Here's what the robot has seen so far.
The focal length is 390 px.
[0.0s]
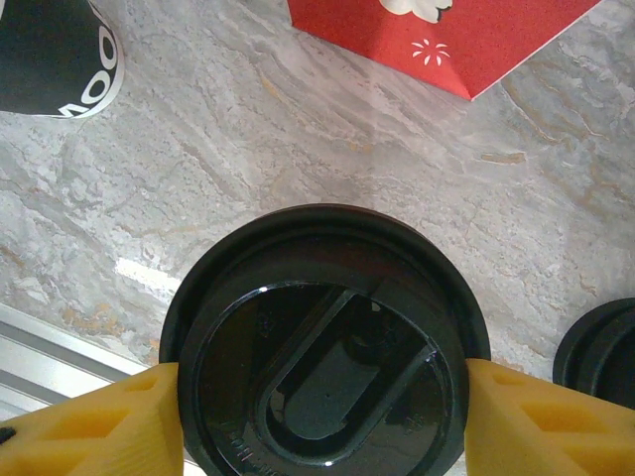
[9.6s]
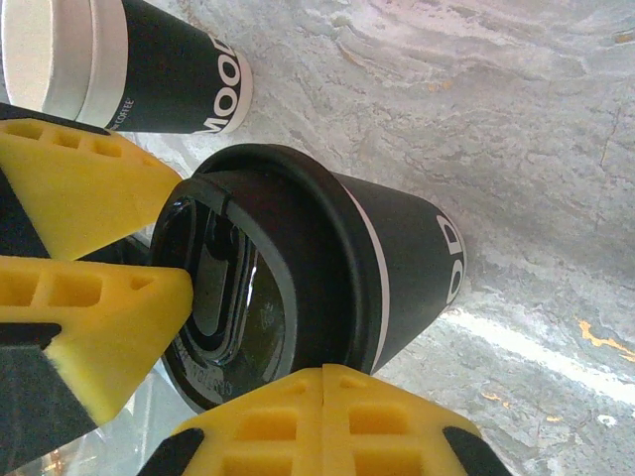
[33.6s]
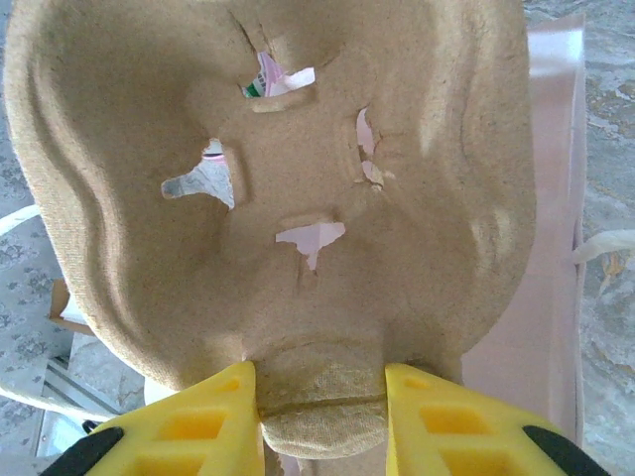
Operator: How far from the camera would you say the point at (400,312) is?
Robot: around 9.4 cm
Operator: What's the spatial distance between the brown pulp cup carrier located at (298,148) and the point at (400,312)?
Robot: around 5.4 cm
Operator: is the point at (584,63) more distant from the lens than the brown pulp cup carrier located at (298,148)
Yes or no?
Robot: yes
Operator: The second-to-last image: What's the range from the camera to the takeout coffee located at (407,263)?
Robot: around 11.6 cm
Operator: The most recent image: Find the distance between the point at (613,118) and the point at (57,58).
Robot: around 38.8 cm
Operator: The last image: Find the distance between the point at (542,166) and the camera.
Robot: around 33.7 cm
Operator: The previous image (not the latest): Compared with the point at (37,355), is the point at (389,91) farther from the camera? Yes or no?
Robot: yes
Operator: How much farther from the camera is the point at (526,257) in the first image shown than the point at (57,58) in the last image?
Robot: 14.6 cm
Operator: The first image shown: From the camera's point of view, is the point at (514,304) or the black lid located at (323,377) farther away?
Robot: the point at (514,304)
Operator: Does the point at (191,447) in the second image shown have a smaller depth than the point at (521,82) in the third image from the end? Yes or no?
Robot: yes
